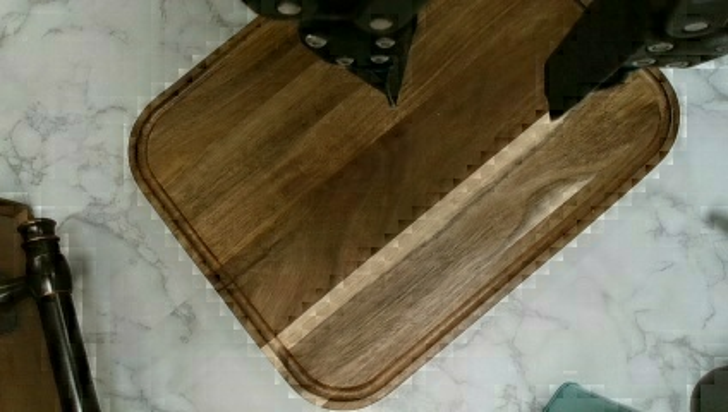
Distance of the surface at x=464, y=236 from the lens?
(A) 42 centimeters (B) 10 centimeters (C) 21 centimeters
(A)
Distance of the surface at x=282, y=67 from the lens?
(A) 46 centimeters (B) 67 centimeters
(A)
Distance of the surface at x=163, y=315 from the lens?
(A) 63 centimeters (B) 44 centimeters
(B)
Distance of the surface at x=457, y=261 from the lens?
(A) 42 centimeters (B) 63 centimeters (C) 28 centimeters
(A)
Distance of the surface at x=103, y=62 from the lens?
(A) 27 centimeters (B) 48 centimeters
(B)
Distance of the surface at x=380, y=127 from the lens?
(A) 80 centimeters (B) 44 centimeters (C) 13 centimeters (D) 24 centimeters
(B)
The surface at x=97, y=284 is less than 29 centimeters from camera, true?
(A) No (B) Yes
(A)
